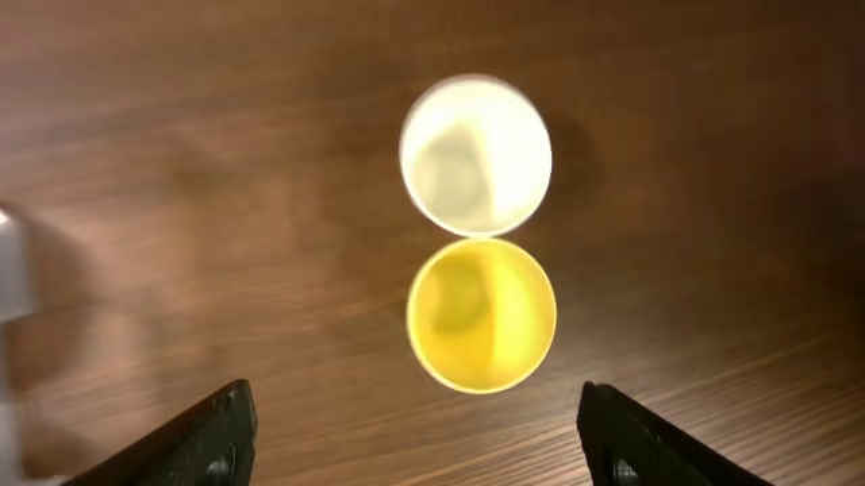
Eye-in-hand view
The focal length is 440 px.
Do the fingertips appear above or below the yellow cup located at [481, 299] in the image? below
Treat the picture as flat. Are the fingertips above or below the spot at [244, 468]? above
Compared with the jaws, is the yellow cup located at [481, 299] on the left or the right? right
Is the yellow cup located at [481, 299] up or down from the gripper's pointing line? down
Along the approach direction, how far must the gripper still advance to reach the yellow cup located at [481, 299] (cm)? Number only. 18.5
